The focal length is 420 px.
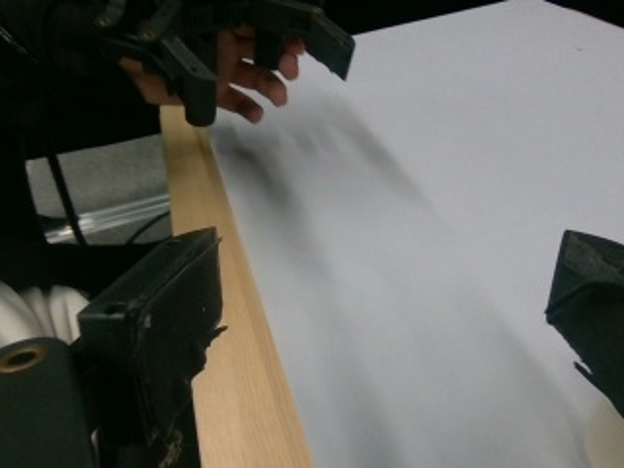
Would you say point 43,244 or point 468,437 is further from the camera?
point 43,244

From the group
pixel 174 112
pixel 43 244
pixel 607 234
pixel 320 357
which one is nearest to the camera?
pixel 320 357

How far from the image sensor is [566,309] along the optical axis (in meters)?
0.084

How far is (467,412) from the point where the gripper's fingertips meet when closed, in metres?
0.128

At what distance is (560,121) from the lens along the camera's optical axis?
356 mm

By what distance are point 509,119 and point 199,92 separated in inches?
11.05

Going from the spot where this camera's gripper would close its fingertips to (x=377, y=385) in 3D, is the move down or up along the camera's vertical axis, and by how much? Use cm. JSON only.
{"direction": "down", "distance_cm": 6.9}

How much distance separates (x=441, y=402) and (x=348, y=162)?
212mm

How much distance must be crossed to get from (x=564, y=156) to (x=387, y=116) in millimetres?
160

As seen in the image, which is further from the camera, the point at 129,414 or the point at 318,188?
the point at 318,188

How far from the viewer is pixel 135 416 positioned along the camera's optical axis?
6.5 cm

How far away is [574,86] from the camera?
0.395 m

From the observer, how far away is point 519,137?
0.347m

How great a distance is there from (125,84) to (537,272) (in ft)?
1.027

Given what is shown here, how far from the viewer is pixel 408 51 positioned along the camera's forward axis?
498 mm

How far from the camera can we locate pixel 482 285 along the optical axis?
0.812 ft

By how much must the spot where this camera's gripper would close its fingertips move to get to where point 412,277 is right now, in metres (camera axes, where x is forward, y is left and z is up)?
(0.148, -0.046, -0.019)

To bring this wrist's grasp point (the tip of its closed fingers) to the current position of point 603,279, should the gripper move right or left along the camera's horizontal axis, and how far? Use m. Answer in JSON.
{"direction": "right", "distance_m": 0.037}

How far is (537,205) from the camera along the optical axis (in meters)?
0.287

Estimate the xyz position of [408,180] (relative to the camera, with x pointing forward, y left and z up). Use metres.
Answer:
(0.328, -0.076, 0.042)

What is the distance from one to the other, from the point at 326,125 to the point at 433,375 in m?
0.263

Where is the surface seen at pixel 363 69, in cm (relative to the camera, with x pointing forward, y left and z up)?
(48.0, -6.0, 18.8)

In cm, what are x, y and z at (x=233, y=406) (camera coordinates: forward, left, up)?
(22.7, 4.1, -9.2)

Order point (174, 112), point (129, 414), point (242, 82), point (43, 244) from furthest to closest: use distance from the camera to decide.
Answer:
point (174, 112), point (43, 244), point (242, 82), point (129, 414)

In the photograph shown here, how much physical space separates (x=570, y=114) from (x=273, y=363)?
13.16 inches

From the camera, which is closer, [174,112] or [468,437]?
[468,437]

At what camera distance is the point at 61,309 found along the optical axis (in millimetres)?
344
